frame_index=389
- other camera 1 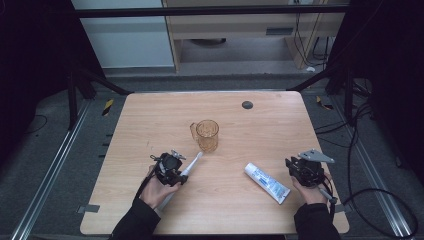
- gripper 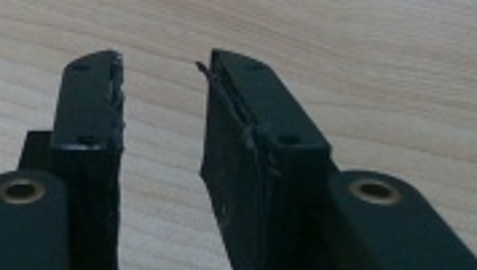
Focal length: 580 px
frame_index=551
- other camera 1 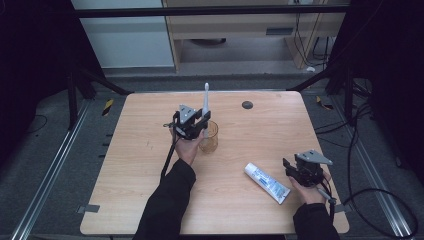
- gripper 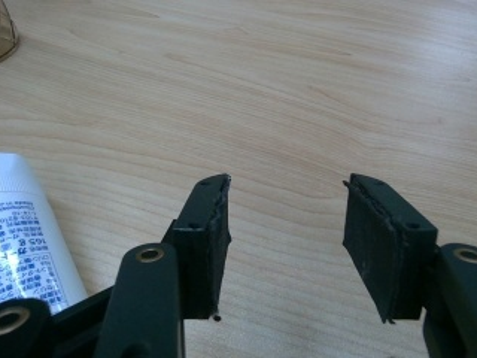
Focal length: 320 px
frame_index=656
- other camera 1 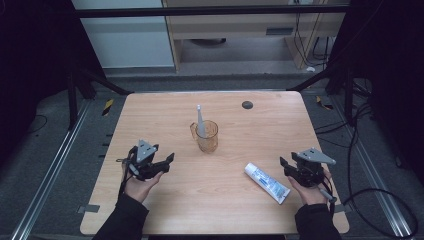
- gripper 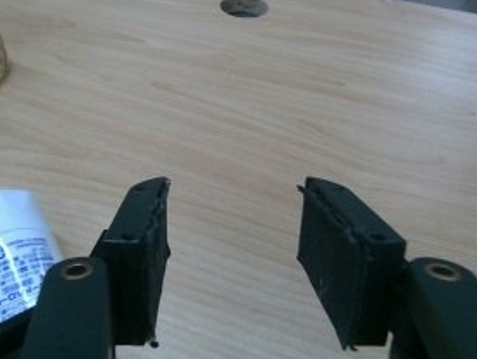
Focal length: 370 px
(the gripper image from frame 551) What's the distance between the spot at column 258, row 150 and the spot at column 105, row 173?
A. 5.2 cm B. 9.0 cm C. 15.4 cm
B
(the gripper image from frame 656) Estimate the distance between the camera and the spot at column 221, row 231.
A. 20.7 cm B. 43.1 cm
A
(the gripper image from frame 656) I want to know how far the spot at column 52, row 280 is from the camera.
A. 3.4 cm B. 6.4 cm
B
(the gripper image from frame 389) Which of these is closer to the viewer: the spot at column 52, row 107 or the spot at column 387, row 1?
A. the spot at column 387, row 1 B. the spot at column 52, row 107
B
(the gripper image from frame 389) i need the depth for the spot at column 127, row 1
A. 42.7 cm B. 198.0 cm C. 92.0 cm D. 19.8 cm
D
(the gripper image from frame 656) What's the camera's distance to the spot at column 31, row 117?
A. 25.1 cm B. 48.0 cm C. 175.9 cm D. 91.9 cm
A
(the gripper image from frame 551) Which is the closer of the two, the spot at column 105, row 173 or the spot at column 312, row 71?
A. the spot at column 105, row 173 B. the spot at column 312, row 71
A
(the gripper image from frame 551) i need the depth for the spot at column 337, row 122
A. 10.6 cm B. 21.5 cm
B
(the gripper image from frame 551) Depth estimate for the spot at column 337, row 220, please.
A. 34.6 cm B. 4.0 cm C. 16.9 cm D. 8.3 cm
C
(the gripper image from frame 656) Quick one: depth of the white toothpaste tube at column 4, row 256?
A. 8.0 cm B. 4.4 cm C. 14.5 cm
C
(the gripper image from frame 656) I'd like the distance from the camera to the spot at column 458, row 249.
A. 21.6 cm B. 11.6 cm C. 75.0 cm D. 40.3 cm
A
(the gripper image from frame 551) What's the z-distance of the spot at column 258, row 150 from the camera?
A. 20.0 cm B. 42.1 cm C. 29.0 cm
A
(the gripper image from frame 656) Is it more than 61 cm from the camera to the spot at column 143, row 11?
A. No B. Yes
A
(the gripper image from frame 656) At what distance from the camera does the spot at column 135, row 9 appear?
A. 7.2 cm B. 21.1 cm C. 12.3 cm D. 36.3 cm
D
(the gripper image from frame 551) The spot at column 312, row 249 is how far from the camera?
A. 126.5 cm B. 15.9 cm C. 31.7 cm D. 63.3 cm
B
